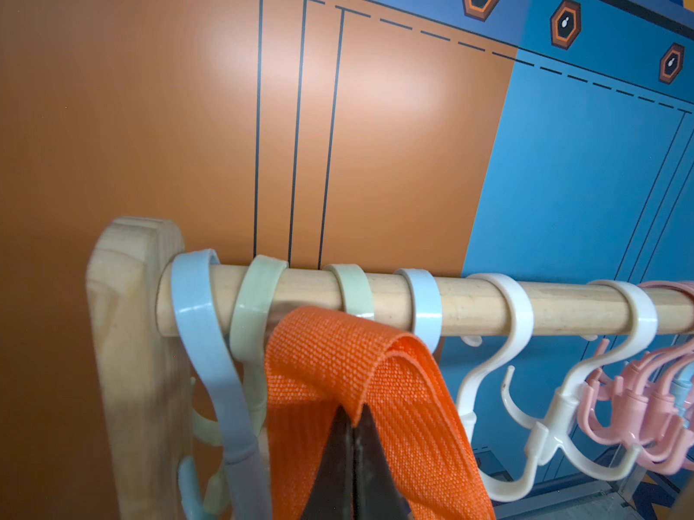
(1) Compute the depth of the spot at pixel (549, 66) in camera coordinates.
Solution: 0.336 m
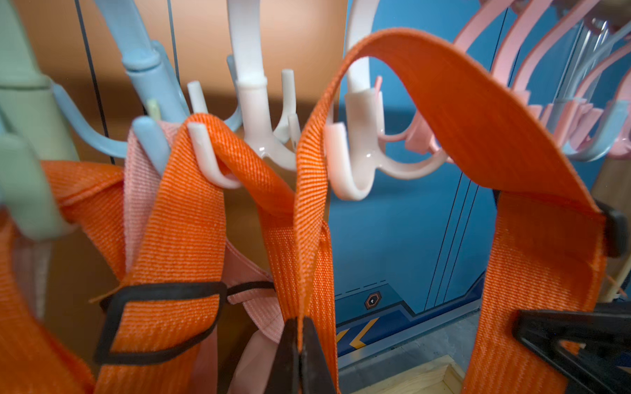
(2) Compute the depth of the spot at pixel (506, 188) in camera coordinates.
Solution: 0.125 m
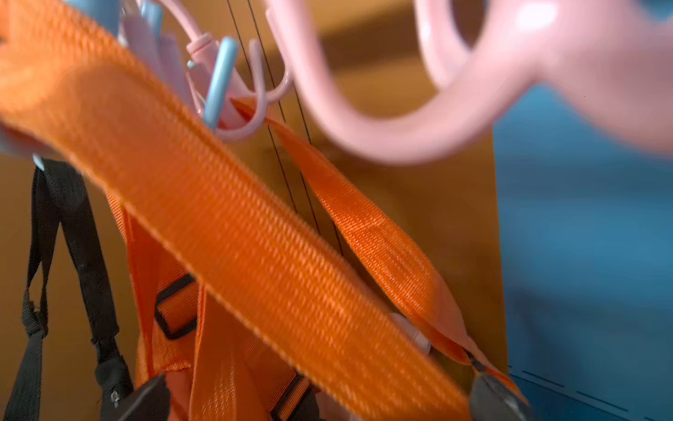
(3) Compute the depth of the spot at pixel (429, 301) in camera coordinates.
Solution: 0.179 m
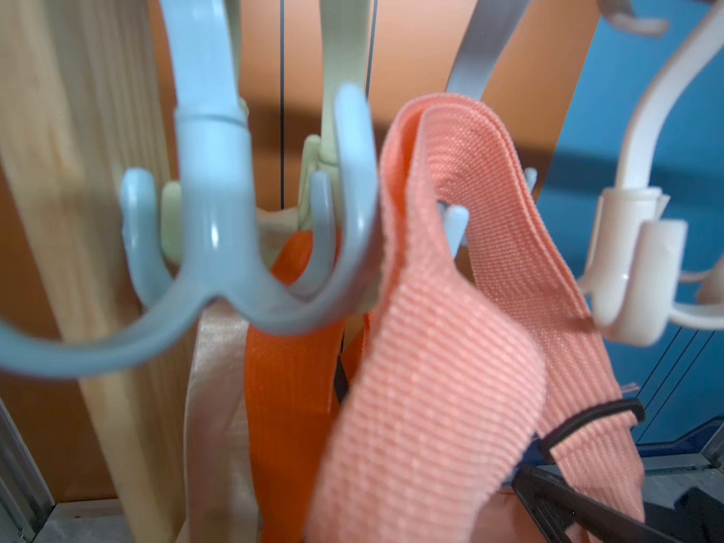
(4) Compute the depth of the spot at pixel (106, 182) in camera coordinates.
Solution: 0.077 m
